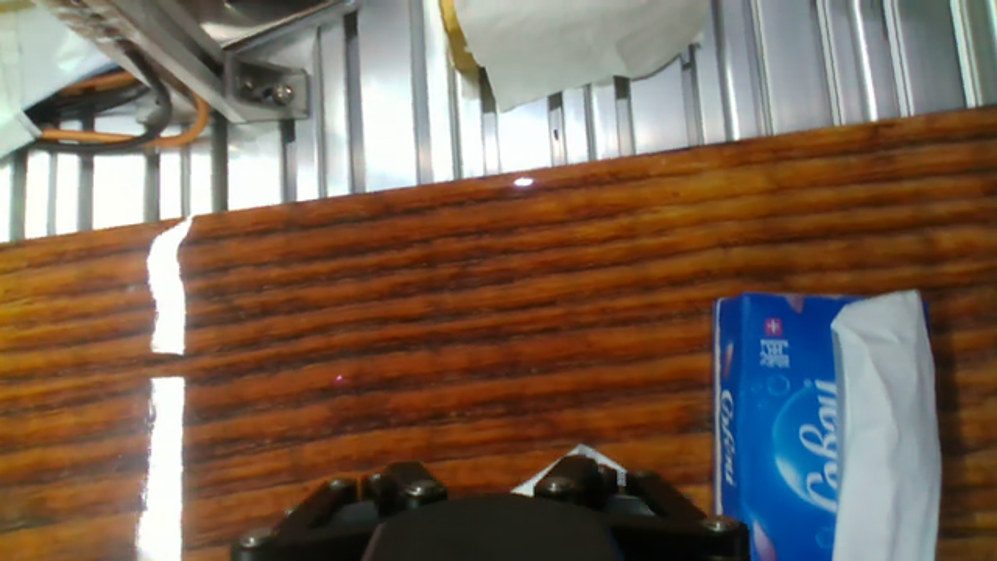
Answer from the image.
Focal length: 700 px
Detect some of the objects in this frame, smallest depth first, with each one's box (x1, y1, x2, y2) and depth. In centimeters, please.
white paper piece: [832, 291, 941, 561]; 32.4 cm
blue tissue pack: [713, 293, 857, 561]; 33.9 cm
white paper piece: [455, 0, 710, 111]; 38.3 cm
white paper piece: [0, 6, 112, 157]; 40.3 cm

